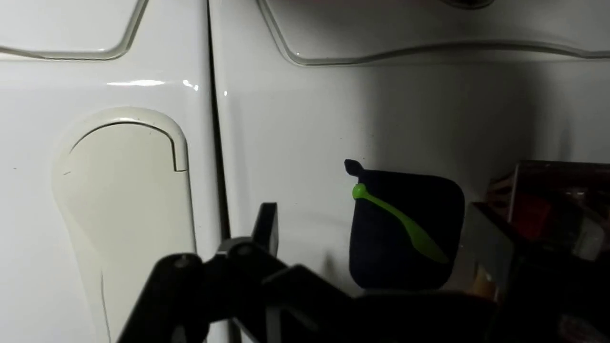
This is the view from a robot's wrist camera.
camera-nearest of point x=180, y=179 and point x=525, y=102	point x=180, y=179
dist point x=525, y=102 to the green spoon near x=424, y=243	22.6 centimetres
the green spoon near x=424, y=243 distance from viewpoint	43.9 centimetres
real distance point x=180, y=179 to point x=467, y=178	35.7 centimetres
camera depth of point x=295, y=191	41.7 centimetres
